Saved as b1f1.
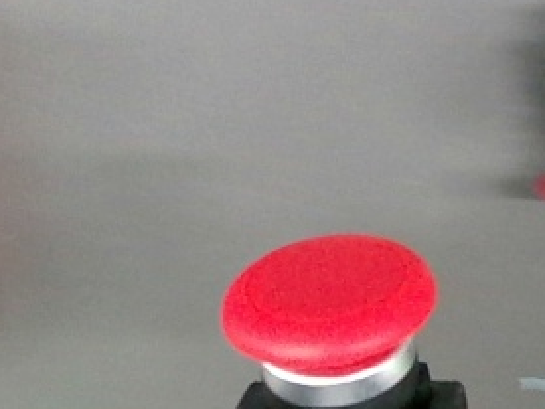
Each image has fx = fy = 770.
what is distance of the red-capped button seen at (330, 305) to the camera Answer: ~14.5 centimeters
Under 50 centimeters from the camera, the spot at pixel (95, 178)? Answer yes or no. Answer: yes
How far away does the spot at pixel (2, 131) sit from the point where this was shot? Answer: ~34.2 centimeters
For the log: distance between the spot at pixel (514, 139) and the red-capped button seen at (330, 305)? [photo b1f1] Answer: ~18.3 centimeters
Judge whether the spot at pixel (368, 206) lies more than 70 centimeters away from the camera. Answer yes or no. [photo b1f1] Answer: no
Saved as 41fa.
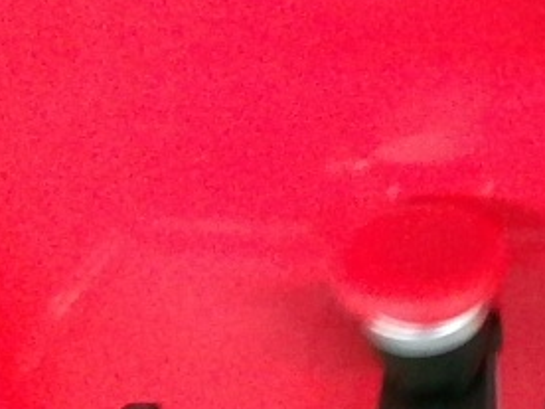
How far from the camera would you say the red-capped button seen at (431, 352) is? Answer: ~16.6 centimeters
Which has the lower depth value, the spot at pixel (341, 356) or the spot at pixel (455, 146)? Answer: the spot at pixel (455, 146)
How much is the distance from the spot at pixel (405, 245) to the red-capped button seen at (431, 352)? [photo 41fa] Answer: ~2.4 centimeters
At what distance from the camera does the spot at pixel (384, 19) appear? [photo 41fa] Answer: ~17.0 centimeters
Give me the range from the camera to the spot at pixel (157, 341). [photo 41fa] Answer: ~23.2 centimeters
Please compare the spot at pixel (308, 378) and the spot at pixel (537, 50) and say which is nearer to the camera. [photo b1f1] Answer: the spot at pixel (308, 378)
